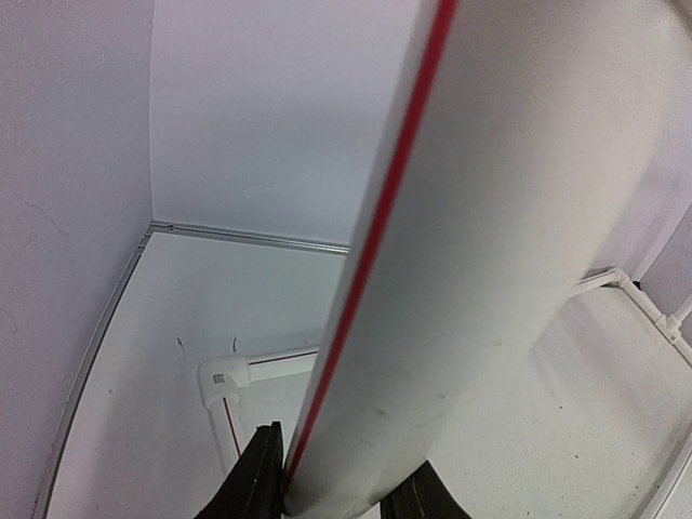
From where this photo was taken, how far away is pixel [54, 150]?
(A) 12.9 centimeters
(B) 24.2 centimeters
B
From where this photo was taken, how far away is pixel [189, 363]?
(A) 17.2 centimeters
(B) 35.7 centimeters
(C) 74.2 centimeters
B
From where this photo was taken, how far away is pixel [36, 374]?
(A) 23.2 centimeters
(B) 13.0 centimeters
A
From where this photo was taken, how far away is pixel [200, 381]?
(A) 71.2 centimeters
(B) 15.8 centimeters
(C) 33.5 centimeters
C
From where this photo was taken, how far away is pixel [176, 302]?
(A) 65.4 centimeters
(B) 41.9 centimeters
B
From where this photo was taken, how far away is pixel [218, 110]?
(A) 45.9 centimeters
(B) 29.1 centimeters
A
